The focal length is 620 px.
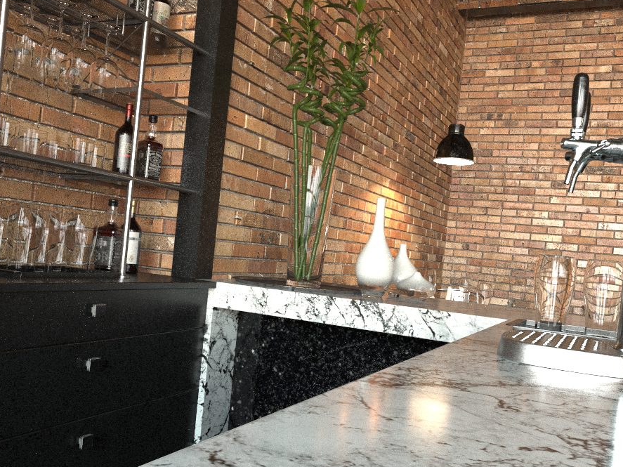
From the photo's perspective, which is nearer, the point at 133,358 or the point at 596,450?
the point at 596,450

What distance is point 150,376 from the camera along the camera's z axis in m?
2.21

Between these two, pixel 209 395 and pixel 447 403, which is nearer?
pixel 447 403

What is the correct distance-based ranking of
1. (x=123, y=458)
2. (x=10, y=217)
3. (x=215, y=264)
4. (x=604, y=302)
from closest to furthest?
(x=604, y=302) → (x=10, y=217) → (x=123, y=458) → (x=215, y=264)

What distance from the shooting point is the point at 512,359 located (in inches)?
43.0

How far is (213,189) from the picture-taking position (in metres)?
2.59

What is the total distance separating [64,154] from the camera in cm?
222

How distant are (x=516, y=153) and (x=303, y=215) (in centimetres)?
403

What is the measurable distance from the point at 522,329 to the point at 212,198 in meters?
1.44

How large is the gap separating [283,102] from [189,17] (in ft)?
2.11

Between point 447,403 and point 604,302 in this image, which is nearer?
point 447,403

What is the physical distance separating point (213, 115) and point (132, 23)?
472mm

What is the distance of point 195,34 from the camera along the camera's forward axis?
2.60m

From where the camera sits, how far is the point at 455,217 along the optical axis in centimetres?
628

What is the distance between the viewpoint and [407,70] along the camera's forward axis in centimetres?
478

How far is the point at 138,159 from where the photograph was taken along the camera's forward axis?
2.52 meters

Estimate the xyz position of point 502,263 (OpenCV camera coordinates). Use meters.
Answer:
(1.85, 0.29, 6.04)

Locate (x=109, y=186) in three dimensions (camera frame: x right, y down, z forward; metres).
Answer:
(-0.85, -0.20, 2.62)

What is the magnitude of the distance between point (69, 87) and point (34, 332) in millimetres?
924

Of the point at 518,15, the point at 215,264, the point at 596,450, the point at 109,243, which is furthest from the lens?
the point at 518,15

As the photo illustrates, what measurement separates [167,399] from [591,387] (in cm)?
173

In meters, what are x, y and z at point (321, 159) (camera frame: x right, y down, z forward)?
(0.06, -0.42, 3.55)

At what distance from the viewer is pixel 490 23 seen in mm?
6248
